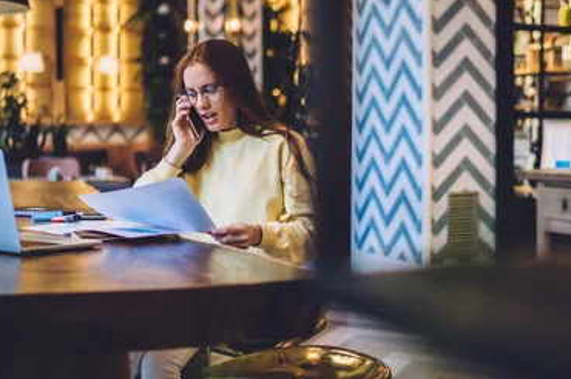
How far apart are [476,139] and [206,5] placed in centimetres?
404

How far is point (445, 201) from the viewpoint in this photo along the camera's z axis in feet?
16.8

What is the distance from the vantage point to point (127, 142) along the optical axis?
1114 centimetres

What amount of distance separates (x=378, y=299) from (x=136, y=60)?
10.7 metres

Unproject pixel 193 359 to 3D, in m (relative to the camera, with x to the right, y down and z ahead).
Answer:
(-0.24, 0.45, 2.20)

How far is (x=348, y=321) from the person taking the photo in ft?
12.8

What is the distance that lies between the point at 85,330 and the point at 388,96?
4.64 meters

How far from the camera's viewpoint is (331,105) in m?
0.39

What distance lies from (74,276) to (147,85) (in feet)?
32.5

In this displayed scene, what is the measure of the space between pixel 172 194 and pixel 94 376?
1.20ft

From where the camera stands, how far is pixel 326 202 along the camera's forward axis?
1.37 ft

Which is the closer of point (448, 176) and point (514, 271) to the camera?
point (514, 271)

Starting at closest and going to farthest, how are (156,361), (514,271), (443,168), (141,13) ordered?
(514,271) < (156,361) < (443,168) < (141,13)

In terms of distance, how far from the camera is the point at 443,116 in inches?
200

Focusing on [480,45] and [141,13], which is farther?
[141,13]

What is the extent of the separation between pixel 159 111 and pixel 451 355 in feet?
33.4

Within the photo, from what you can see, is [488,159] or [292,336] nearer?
[292,336]

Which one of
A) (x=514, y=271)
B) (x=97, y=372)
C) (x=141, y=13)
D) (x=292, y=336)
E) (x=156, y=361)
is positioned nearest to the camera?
(x=514, y=271)

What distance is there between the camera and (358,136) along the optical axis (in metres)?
5.60

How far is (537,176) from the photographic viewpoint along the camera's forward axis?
4212 millimetres

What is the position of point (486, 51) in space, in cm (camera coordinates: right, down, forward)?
(124, -85, 512)

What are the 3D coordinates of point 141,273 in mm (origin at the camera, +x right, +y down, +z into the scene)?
(-182, 106, 1047)

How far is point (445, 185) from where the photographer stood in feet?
16.7
